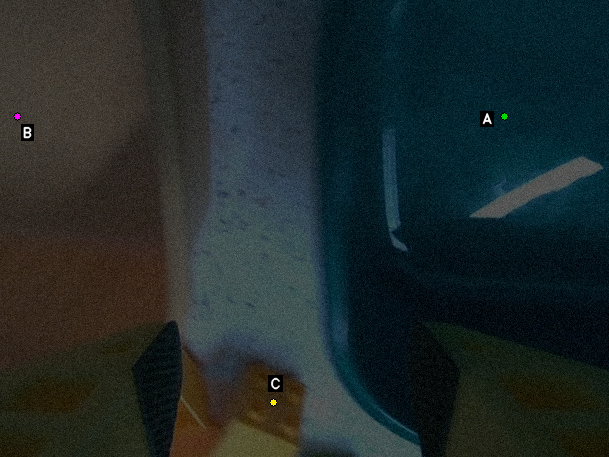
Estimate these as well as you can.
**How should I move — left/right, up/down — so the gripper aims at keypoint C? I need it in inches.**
0.3 in to the left, 4.8 in down

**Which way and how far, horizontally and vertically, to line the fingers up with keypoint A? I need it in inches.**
2.8 in to the right, 0.7 in up

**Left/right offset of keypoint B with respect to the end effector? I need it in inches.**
4.2 in to the left

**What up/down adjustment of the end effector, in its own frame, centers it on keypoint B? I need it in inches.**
0.4 in up

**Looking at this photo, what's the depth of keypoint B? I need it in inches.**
~7.3 in

